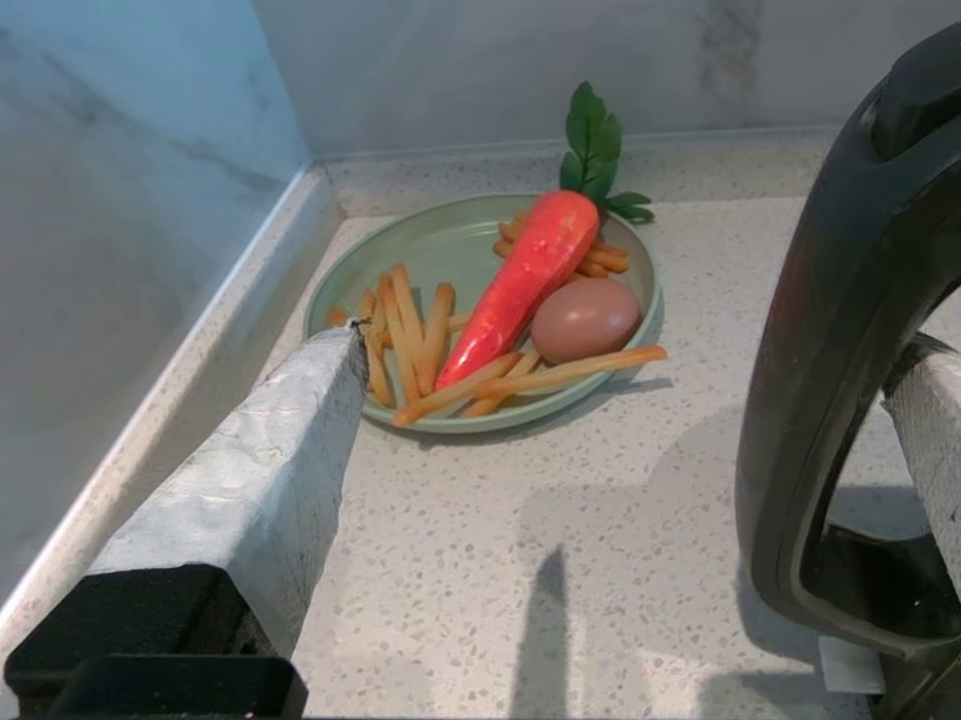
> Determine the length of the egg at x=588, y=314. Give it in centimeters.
5.7 cm
